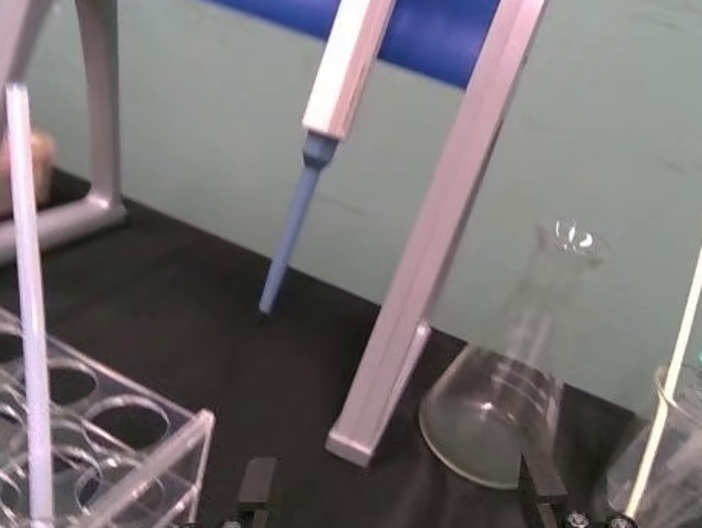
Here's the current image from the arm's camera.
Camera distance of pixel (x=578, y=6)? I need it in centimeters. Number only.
60.3
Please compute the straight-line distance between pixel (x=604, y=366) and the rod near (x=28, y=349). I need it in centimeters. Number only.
65.5
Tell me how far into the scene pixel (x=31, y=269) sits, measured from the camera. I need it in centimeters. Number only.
20.2
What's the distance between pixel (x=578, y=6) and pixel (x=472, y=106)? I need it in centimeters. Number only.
39.1
